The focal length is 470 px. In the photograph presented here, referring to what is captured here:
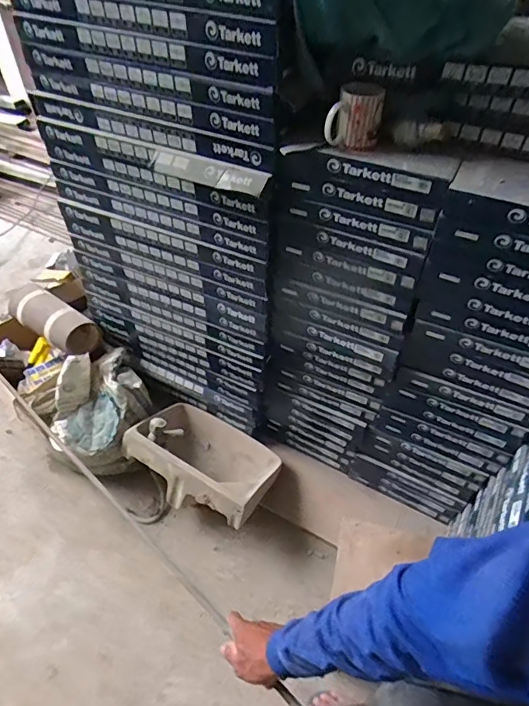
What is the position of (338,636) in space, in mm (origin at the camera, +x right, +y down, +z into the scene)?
(75, 287, 479)

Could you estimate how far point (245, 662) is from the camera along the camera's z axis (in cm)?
57.5

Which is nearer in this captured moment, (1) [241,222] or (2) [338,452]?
(1) [241,222]

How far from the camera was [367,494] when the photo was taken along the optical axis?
152.2 centimetres

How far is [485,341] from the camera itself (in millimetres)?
982

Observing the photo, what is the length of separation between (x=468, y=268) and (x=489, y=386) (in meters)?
0.308

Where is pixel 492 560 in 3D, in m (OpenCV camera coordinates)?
(0.162, 0.147, 0.335)

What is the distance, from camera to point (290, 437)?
1.543 metres

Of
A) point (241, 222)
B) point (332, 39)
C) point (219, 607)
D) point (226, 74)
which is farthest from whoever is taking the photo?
point (219, 607)

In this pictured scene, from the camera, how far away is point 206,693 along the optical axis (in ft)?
3.858

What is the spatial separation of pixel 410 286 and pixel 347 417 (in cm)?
49.3

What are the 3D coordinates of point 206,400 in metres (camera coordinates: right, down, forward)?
(-0.194, 0.160, 1.588)

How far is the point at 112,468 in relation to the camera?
1484mm

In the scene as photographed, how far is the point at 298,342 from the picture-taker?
47.83 inches

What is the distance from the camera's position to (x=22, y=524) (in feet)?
4.821

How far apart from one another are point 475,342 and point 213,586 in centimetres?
97.1

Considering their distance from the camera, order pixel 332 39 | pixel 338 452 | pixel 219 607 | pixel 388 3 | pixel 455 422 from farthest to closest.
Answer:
1. pixel 338 452
2. pixel 219 607
3. pixel 455 422
4. pixel 332 39
5. pixel 388 3

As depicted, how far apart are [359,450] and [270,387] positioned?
329 millimetres

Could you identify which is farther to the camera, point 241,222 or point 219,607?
point 219,607

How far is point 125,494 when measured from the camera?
1486 mm

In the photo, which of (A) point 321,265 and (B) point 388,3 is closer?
(B) point 388,3

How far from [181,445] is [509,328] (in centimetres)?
106.2

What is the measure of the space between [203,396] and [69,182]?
2.437 ft
